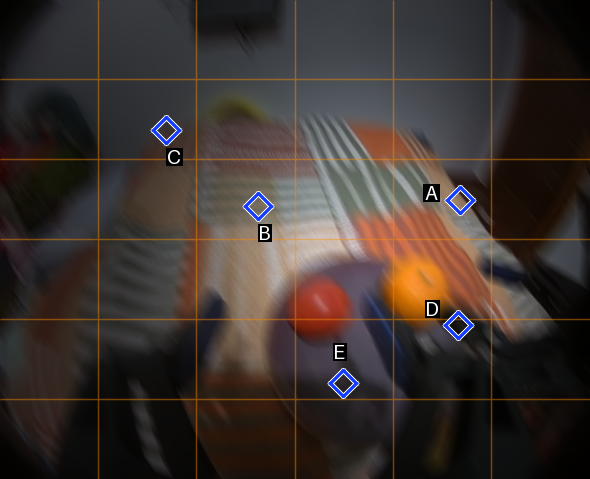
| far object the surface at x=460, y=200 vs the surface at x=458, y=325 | the surface at x=460, y=200 |
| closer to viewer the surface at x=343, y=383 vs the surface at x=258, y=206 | the surface at x=343, y=383 |
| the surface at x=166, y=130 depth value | 439 millimeters |
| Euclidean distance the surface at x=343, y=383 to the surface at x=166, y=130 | 590 millimeters |
